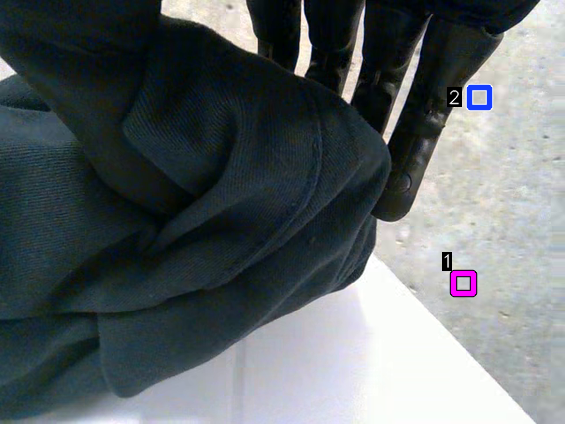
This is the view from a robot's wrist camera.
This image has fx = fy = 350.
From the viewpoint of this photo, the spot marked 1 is 545 millimeters away.
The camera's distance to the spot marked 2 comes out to 478 millimeters.
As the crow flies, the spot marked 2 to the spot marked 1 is 281 millimeters.
